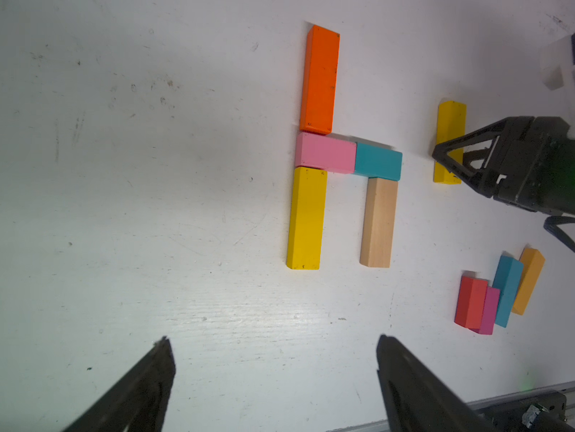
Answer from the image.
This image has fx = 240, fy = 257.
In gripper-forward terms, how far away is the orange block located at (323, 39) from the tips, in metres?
Depth-wise, along the approach, the orange block located at (323, 39) lies in front of the fingers by 0.20 metres.
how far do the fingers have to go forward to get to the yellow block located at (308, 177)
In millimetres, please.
For the fingertips to be even with the yellow block located at (308, 177), the arm must advance 151 millimetres.
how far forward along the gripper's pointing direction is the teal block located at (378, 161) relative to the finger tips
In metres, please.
Depth-wise, along the approach, the teal block located at (378, 161) lies in front of the fingers by 0.18 metres.
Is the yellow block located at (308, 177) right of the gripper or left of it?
From the hand's current position, the yellow block located at (308, 177) is to the right.
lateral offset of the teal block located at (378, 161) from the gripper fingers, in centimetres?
The sideways correction needed to align the end effector with the teal block located at (378, 161) is 10 centimetres to the right.
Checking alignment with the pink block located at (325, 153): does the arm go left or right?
To line up with the pink block located at (325, 153), the gripper must shift right.
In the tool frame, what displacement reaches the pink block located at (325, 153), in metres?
The TCP reaches the pink block located at (325, 153) after a tool-frame translation of 0.04 metres to the right, 0.03 metres up and 0.16 metres forward.
